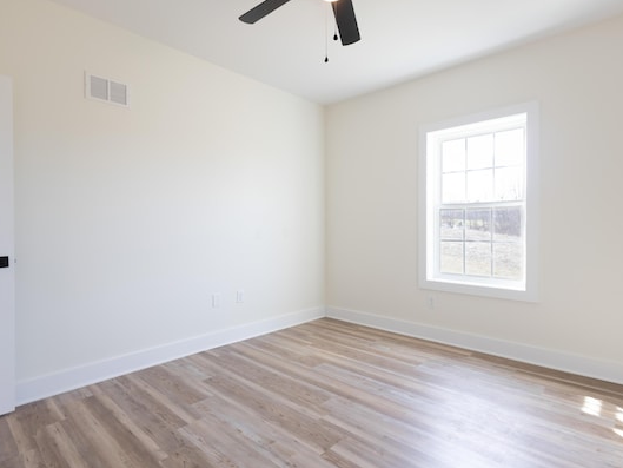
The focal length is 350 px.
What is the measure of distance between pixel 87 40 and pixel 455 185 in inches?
142

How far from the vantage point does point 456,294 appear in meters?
3.61

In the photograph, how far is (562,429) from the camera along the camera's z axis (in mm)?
2075

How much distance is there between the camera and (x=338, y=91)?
4259 mm

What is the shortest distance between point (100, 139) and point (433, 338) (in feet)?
12.1

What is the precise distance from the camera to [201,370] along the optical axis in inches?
120

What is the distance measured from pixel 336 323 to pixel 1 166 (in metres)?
3.56

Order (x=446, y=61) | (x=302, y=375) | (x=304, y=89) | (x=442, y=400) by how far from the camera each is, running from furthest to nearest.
(x=304, y=89), (x=446, y=61), (x=302, y=375), (x=442, y=400)

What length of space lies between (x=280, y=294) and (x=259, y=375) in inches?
57.7

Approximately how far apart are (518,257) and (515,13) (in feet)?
6.76

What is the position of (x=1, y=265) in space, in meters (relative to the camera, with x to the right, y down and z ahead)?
(-2.01, 0.21, 2.32)

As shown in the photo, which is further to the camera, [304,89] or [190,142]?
[304,89]

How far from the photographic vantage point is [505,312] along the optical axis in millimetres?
3274

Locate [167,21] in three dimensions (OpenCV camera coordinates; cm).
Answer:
(-116, -171, 285)

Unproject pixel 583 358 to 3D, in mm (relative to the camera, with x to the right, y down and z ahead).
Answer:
(2244, 1029, 2848)

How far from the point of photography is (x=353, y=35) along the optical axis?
2360 millimetres

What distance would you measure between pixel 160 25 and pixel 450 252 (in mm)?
3466

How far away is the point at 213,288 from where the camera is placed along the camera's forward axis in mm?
3646

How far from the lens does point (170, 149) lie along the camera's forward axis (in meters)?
3.29

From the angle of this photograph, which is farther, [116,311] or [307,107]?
[307,107]

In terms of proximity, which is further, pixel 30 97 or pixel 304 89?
pixel 304 89

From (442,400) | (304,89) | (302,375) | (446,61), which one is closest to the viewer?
(442,400)

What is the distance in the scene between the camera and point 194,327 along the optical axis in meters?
3.49
